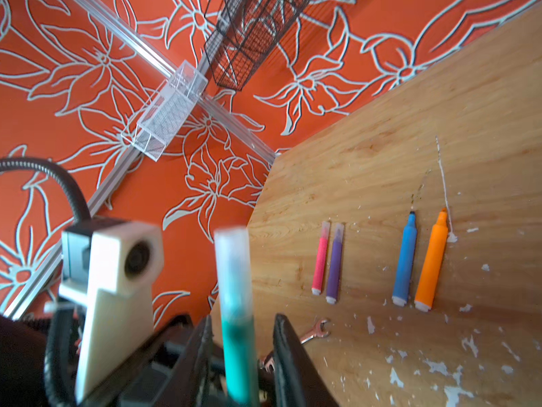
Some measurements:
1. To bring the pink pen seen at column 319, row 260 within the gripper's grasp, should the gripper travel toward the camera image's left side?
no
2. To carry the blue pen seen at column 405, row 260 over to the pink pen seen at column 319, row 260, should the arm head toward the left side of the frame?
yes
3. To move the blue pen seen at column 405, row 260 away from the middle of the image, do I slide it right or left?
right
